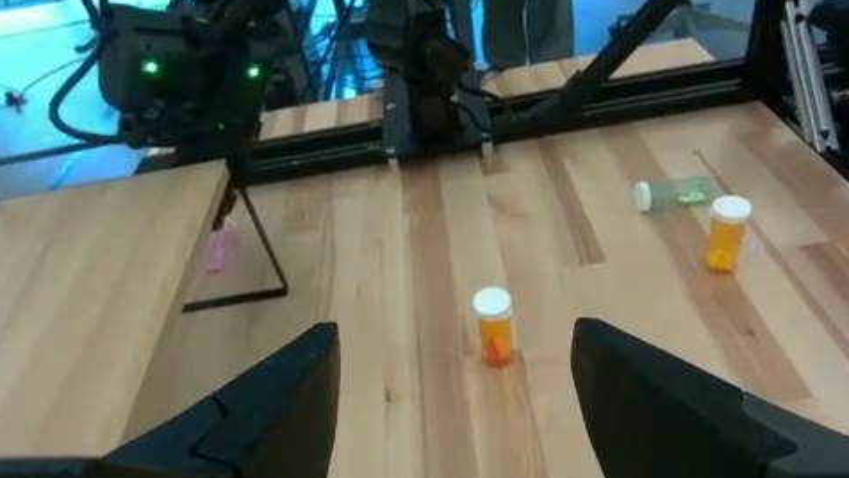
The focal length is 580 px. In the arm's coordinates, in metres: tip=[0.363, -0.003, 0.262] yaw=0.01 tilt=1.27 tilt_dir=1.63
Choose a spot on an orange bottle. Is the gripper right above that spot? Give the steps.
Orange bottle: pixel (493, 296)
Spot straight below the gripper: below the picture
Offset right in the picture ≈ 0.019 m
Offset up in the picture ≈ 0.227 m
Picture right, in the arm's axes = (cos(yaw), sin(yaw)) = (cos(0.01), sin(0.01)) = (1.000, 0.010)
Picture up, in the arm's axes = (-sin(yaw), cos(yaw)) = (-0.010, 1.000)
Move = offset right × picture right + offset up × picture up = 0.019 × (1.000, 0.010) + 0.227 × (-0.010, 1.000) = (0.017, 0.227) m
Target = tip + move = (0.363, -0.003) + (0.017, 0.227) = (0.380, 0.224) m
Length of the move = √(0.017² + 0.227²) = 0.228 m
Lined up (within 0.02 m)? 0.228 ≥ 0.02, so no
